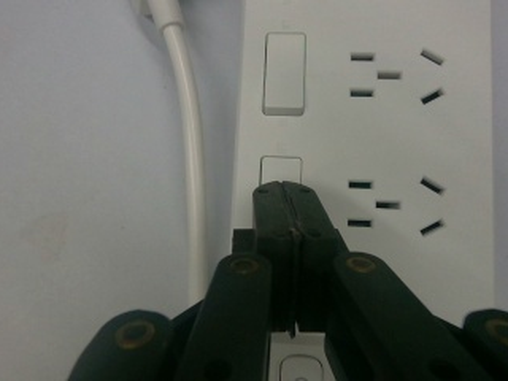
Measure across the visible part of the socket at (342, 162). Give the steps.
Physical size: about 8.4 cm
Edge pixels: (235, 162), (491, 162)
Apparent size = 491 - 235 = 256 px
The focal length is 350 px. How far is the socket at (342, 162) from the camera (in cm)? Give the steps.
Depth = focal length * physical size / apparent size = 350 * 8.4 / 256 = 11.5 cm
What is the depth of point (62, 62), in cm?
15.5
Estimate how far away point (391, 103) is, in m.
0.116
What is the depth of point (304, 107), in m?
0.119
